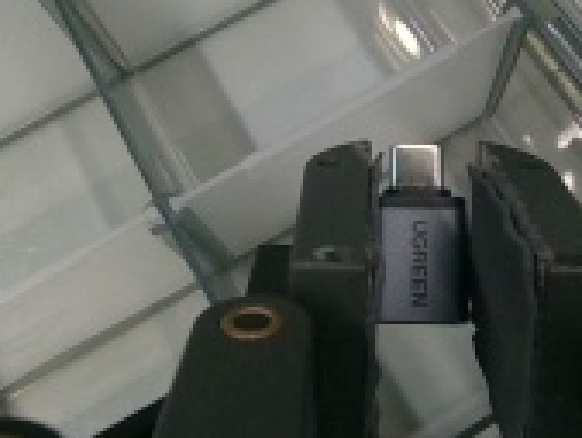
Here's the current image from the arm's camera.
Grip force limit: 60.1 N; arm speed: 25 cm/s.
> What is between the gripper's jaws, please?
A small grey UGREEN USB adapter
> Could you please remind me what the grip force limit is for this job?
60.1 N
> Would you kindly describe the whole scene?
Two dark gripper jaws are positioned around a small grey adapter with a shiny metal connector. Behind them are clear, glass-like dividers forming compartments over a pale surface, with some bright reflections near the top right.
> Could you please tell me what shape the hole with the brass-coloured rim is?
It is round, appearing as an oval from this angle.
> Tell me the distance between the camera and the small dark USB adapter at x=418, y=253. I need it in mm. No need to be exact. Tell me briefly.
Roughly 92 millimetres from the viewpoint.
